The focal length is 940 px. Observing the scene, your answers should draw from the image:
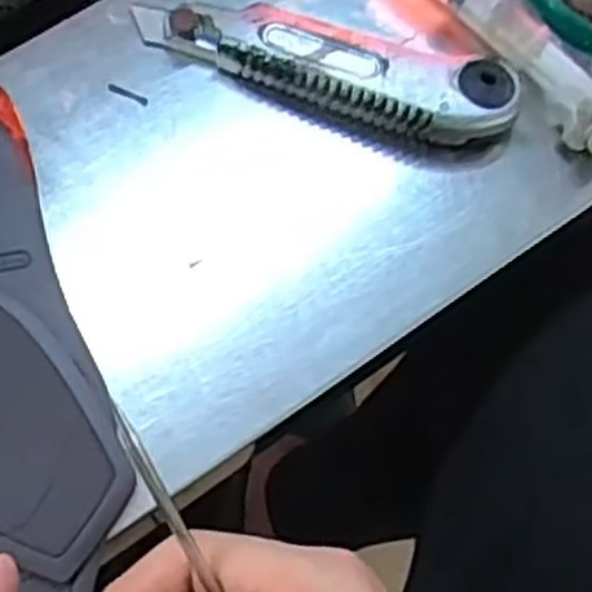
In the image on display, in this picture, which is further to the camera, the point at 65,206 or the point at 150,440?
the point at 65,206

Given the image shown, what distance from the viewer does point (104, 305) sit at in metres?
0.369

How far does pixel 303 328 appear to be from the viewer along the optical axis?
0.377 m

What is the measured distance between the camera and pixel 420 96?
1.306 feet

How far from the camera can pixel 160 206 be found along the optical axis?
39.0 cm

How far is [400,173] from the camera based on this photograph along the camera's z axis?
0.414 m

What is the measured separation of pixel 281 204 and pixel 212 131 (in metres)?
0.043

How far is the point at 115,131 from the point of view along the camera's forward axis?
1.308 feet

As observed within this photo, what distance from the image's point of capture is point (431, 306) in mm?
383

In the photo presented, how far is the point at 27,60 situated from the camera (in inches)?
15.90

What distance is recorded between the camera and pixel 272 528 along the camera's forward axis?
77.3cm

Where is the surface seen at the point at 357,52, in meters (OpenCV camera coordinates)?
(0.025, -0.099, 0.403)

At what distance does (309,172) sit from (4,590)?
222mm

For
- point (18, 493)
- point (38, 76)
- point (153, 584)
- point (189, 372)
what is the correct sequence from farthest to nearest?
point (38, 76) > point (189, 372) > point (18, 493) > point (153, 584)

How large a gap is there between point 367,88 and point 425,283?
0.273 ft

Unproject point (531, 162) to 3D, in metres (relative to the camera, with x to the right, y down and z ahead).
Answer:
(0.102, -0.057, 0.423)

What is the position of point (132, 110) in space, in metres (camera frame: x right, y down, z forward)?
(-0.069, -0.078, 0.404)

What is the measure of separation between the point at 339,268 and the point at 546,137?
0.115 metres

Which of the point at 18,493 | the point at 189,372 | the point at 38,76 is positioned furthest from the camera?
the point at 38,76

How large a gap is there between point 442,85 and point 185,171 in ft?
0.363

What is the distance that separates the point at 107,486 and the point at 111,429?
22 millimetres

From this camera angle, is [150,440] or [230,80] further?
[230,80]

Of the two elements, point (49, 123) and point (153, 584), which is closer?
point (153, 584)
